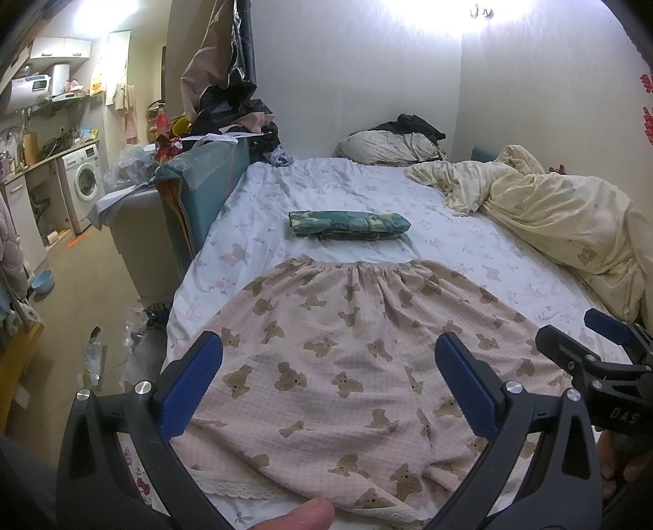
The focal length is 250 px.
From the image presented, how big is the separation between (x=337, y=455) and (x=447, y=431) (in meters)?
0.138

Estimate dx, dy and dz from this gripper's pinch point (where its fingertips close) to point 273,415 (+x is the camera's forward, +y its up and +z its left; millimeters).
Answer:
(120, -145, 64)

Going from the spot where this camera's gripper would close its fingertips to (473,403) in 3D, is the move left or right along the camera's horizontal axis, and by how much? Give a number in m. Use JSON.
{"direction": "right", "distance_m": 0.052}

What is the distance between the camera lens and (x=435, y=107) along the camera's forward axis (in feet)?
4.802

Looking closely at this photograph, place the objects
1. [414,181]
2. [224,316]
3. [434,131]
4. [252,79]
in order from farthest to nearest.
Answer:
[434,131]
[414,181]
[252,79]
[224,316]

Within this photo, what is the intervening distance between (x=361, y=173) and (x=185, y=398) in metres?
1.269

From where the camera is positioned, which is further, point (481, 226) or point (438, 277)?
point (481, 226)

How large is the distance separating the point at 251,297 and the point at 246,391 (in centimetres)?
18.4

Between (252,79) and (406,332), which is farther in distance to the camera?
(252,79)

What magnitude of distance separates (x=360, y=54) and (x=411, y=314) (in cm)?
165.4

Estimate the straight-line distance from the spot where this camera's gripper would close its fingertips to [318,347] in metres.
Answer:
0.241

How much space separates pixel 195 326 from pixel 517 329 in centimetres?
57.7

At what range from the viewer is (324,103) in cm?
139.5

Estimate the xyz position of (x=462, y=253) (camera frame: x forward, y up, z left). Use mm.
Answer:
(597, 22, -354)

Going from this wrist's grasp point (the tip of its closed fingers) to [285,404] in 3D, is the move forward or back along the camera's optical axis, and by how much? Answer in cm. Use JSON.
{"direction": "forward", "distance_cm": 13.7}

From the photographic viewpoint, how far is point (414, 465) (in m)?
0.189

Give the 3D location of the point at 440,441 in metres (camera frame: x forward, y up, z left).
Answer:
(0.218, -0.213, -0.133)

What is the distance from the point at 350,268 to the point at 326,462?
376 mm

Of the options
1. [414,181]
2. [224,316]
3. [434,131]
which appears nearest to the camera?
[224,316]

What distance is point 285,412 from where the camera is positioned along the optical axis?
0.841ft

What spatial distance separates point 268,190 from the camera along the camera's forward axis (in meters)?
0.912

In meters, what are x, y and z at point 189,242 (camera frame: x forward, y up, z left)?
(0.487, 0.042, 0.300)

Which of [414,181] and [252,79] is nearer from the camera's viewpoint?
[252,79]

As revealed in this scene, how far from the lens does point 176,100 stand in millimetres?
1132

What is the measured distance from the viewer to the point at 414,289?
485 mm

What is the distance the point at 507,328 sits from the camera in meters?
0.377

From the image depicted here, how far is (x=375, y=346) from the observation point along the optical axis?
36.4 centimetres
